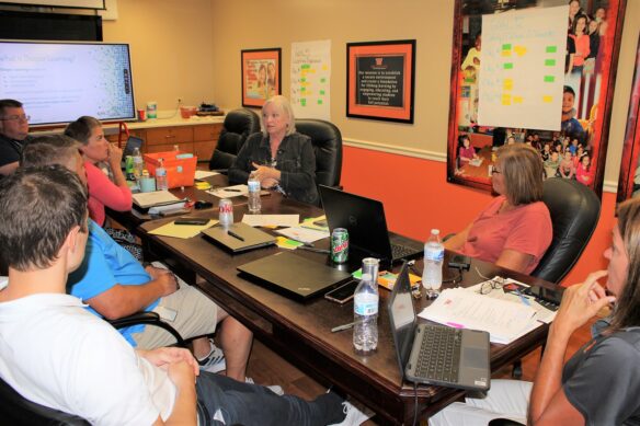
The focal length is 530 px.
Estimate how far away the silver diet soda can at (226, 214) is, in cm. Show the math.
Edges: (226, 198), (226, 231)
Real size ≈ 14.8 cm
Size in pixels = 231 - 198 = 33 px
Depth = focal length · real size / size in pixels = 530 · 14.8 / 33 = 237.7 cm
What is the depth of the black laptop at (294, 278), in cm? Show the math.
Edges: (238, 267), (351, 279)
Real size ≈ 38.7 cm
Size in pixels = √((351 - 238)² + (279 - 267)²) = 114 px
Depth = focal length · real size / size in pixels = 530 · 38.7 / 114 = 179.9 cm
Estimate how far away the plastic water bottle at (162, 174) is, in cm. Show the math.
Edges: (159, 158), (162, 190)
Real size ≈ 19.2 cm
Size in pixels = √((162 - 159)² + (190 - 158)²) = 32 px
Depth = focal length · real size / size in pixels = 530 · 19.2 / 32 = 318.0 cm
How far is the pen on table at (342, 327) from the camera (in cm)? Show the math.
Edges: (330, 331), (354, 324)
Real size ≈ 6.9 cm
Size in pixels = √((354 - 330)² + (331 - 324)²) = 25 px
Depth = focal length · real size / size in pixels = 530 · 6.9 / 25 = 146.3 cm
